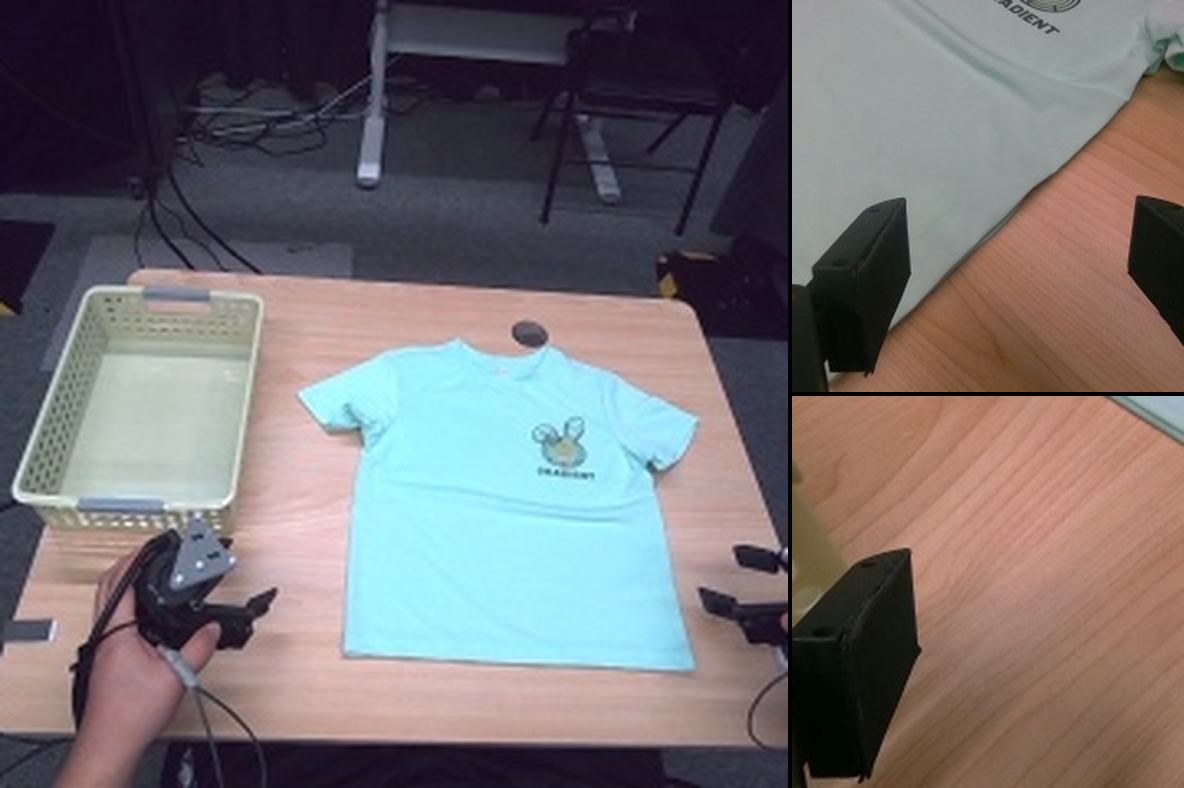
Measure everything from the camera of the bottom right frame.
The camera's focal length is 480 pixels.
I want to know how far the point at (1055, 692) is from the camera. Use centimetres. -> 13.5 cm
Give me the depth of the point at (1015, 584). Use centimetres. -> 15.3 cm
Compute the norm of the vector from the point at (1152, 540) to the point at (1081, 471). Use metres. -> 0.037 m
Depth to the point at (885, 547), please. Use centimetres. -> 16.6 cm
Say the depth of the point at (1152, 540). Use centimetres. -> 15.3 cm
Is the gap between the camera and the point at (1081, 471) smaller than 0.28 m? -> yes
